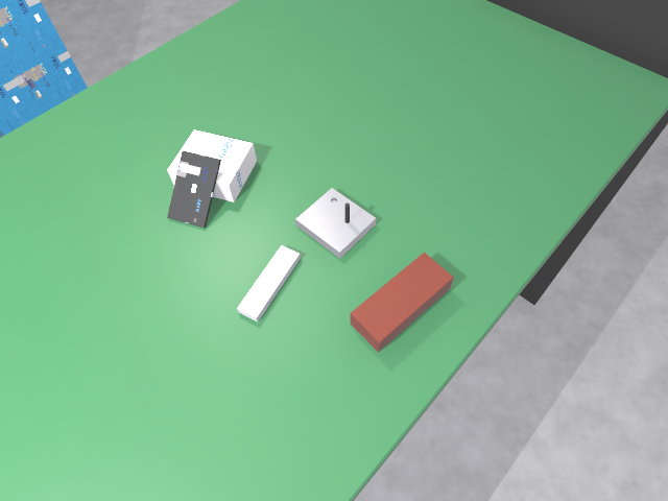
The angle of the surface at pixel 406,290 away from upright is 90°.
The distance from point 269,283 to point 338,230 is 9.9 centimetres.
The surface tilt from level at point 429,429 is 0°.
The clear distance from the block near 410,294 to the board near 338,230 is 6.6 centimetres.
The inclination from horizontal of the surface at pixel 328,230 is 0°.
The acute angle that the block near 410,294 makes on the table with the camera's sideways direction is 41°.
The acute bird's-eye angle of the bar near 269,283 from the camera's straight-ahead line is 30°.
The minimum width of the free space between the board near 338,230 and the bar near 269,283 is 2.9 centimetres.
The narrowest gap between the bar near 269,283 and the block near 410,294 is 8.6 centimetres.
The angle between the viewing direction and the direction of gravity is 33°.
